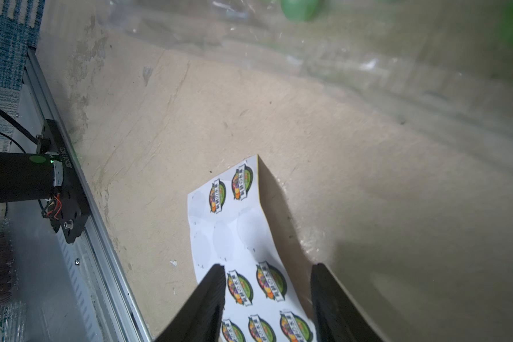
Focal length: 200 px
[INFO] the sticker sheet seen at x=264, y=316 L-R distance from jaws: left by 0.3 centimeters
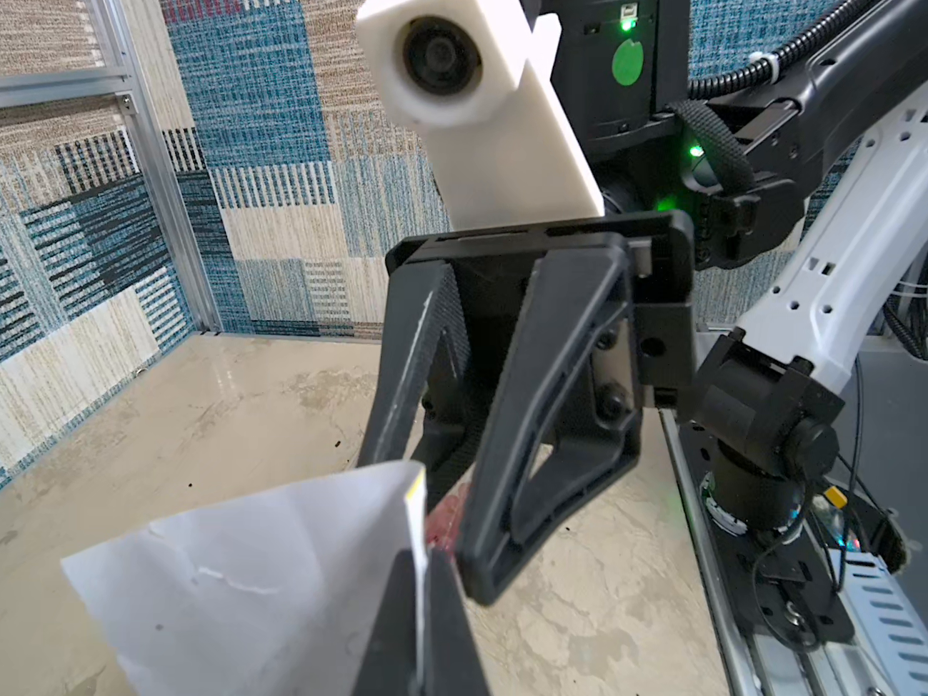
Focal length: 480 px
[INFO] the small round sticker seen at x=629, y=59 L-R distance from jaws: right by 8.3 centimeters
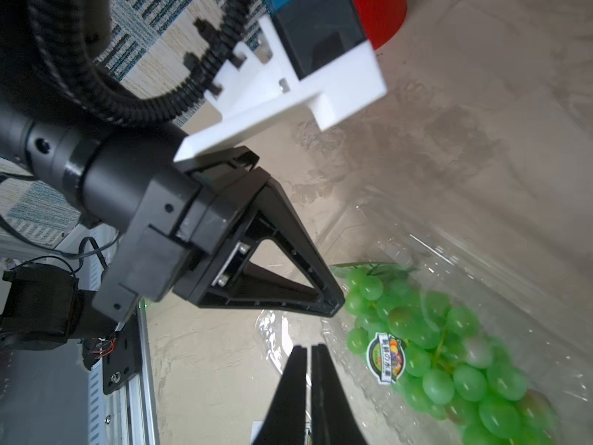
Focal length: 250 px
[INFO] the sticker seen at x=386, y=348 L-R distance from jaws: right by 4.3 centimeters
